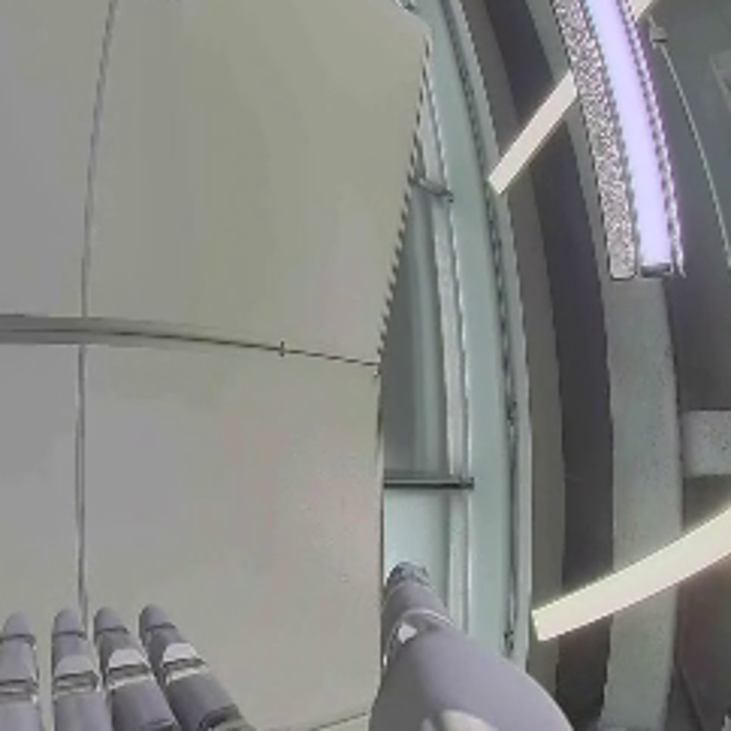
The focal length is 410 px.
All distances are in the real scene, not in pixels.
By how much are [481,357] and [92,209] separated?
1.923m

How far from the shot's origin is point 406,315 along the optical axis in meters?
2.118

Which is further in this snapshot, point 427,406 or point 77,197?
point 427,406

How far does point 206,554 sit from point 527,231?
2.025m

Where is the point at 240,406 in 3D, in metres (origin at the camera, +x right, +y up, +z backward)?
(-0.299, -0.075, -0.951)

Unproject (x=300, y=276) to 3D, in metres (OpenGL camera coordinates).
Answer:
(-0.172, 0.199, -1.128)

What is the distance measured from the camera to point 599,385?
6.563 feet

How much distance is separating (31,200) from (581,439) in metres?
2.425

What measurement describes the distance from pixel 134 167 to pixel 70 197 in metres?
0.155

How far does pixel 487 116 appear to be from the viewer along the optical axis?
198.6 cm

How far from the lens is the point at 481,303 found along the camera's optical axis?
7.315 ft

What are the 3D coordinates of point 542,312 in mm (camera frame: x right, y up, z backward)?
(936, 253, -2137)

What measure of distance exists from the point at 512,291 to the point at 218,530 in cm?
178.5

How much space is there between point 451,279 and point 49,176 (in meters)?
1.953

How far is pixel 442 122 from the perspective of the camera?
2.258 metres

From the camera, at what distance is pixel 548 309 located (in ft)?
7.140

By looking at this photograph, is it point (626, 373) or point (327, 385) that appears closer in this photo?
point (327, 385)

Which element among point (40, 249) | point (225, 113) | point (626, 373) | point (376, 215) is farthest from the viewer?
point (626, 373)

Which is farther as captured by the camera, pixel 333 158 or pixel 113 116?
pixel 333 158

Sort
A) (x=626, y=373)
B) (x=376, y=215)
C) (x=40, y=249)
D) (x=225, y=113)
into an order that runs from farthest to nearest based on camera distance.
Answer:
(x=626, y=373) → (x=376, y=215) → (x=225, y=113) → (x=40, y=249)

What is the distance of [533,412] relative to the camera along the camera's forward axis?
6.618 feet

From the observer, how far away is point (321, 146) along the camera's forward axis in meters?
1.090

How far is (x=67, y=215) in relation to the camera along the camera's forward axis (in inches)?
29.60
